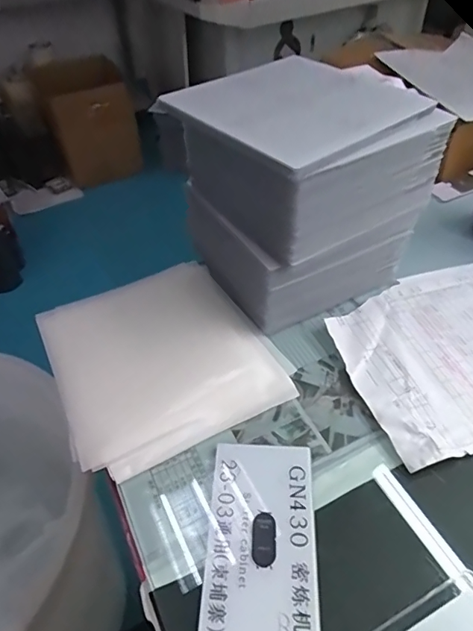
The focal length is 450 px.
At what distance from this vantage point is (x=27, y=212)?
6.307 ft

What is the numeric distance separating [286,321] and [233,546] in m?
0.226

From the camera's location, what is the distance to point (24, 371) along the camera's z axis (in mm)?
753

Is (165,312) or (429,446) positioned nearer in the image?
(429,446)

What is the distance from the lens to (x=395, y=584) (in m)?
0.317

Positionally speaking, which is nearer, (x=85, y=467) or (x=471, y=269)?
(x=85, y=467)

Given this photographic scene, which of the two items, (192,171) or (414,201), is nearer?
(414,201)

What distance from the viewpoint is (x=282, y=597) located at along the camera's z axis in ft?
1.017

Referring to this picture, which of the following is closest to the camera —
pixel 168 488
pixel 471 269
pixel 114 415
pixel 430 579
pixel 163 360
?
pixel 430 579

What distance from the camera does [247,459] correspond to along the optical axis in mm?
382

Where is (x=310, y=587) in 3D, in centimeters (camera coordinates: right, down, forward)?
(5.2, 19.0, 31.4)

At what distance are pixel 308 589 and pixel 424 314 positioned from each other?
30.7 centimetres

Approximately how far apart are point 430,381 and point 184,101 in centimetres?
35.3

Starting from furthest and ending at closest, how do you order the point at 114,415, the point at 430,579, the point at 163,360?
the point at 163,360
the point at 114,415
the point at 430,579

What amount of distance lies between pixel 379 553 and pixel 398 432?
0.101 meters

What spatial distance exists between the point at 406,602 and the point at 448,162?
0.691 meters

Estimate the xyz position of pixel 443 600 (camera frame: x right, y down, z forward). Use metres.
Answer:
(0.139, 0.191, 0.303)

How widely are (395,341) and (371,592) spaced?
236mm

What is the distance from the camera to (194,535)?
1.127 feet

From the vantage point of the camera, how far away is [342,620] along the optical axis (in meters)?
0.300

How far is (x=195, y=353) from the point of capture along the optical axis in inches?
18.36

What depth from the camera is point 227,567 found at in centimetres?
32.4

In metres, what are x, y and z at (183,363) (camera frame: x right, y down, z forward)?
(-0.054, 0.049, 0.460)
